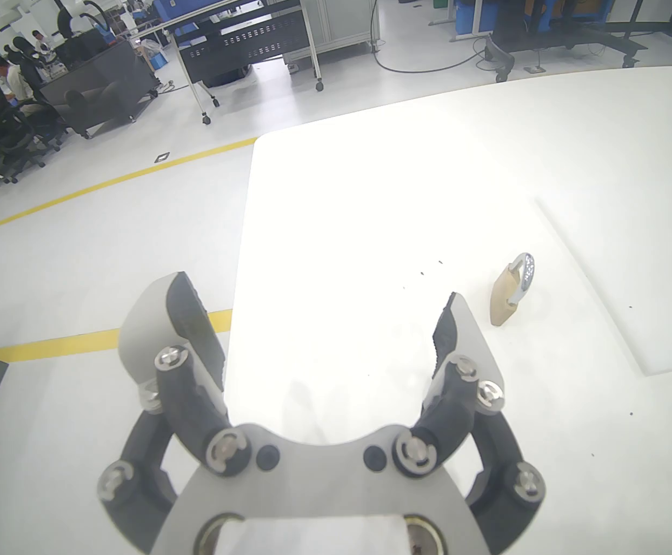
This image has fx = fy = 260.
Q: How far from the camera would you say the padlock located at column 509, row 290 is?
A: 0.204 meters
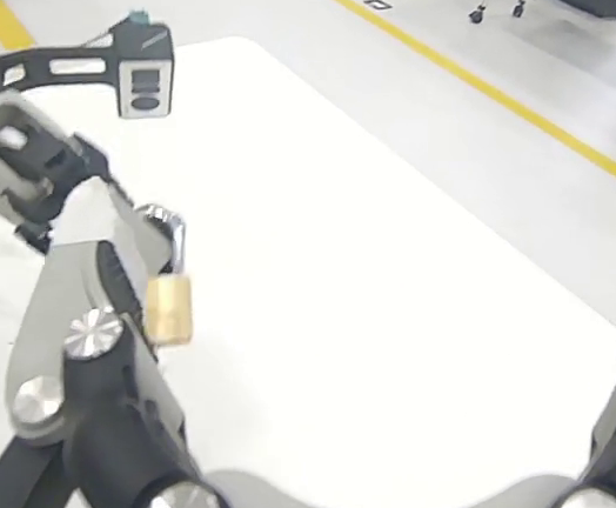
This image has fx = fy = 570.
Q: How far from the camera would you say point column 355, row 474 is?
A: 0.401 meters
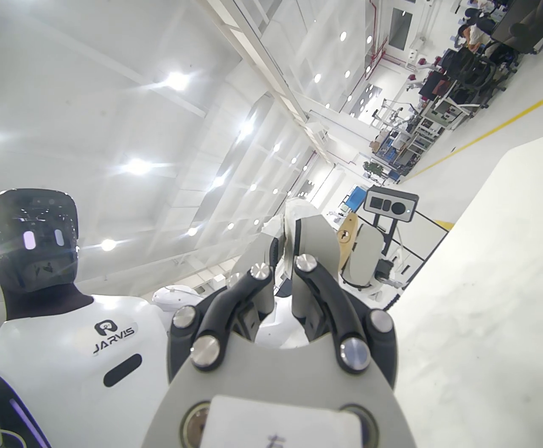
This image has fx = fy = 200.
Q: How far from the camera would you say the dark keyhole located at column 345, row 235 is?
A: 0.214 meters
